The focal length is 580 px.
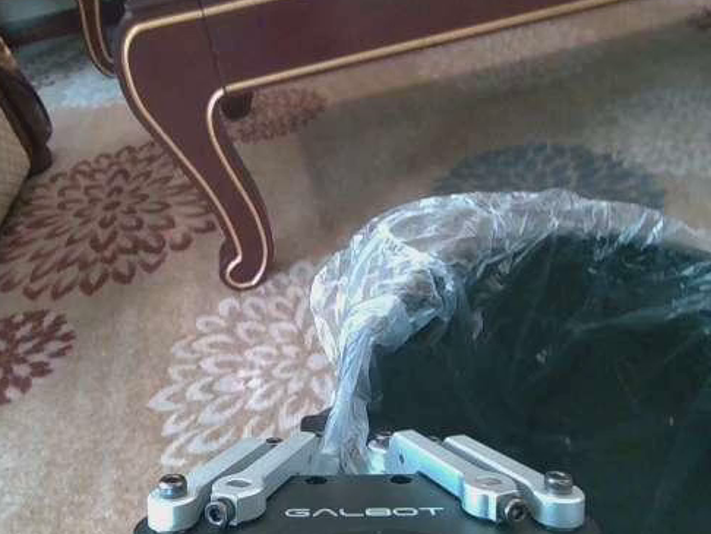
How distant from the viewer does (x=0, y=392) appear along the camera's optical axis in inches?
30.69

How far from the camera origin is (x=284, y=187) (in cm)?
111.3

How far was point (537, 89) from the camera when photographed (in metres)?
1.281

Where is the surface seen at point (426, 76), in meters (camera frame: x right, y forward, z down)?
(0.169, 1.429, -0.460)

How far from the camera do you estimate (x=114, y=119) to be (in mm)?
1523

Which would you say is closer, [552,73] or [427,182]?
[427,182]

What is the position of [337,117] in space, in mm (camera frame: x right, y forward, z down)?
(-44, 1326, -339)

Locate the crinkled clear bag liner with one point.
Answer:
(432, 249)

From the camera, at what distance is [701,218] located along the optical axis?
0.872 metres

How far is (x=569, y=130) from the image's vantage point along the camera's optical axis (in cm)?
112.8

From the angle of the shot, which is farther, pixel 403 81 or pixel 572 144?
pixel 403 81

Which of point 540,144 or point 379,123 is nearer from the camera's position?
point 540,144

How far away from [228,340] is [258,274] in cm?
11.7

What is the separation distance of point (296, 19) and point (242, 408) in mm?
470

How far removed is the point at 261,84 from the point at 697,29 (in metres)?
1.157

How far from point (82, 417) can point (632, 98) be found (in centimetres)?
114.2

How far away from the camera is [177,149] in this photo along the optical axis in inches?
28.72

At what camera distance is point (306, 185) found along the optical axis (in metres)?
1.112
